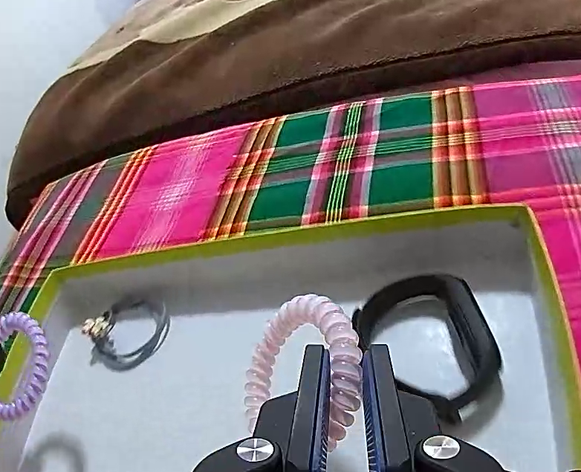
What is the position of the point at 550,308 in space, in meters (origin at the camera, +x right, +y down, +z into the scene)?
(0.095, 0.026, 0.147)

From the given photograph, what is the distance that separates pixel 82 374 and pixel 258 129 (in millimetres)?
222

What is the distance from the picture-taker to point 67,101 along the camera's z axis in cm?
74.9

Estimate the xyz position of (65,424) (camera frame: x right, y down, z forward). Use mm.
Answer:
(-130, 104, 221)

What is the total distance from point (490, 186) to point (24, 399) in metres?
0.264

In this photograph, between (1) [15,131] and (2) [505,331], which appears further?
(1) [15,131]

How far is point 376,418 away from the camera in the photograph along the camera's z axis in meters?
0.085

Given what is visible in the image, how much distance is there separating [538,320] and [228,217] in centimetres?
19.5

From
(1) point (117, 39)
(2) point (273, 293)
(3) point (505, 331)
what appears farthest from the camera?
(1) point (117, 39)

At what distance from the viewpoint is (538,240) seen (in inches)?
6.28

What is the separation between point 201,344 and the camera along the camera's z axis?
226 millimetres

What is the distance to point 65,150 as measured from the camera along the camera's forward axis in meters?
0.747

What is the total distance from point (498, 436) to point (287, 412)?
100 mm

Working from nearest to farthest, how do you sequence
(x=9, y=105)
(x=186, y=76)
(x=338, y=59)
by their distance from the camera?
1. (x=338, y=59)
2. (x=186, y=76)
3. (x=9, y=105)

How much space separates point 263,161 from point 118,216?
127 mm

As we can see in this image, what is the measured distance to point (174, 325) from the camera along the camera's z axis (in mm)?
241

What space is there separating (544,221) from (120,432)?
23.8 cm

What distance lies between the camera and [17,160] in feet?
2.638

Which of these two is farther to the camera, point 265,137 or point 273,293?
point 265,137

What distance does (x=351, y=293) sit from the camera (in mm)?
211

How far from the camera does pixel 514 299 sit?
17.9cm

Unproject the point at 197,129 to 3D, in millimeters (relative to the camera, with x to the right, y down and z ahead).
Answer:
(-142, -159, 667)

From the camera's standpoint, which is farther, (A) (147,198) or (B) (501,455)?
(A) (147,198)
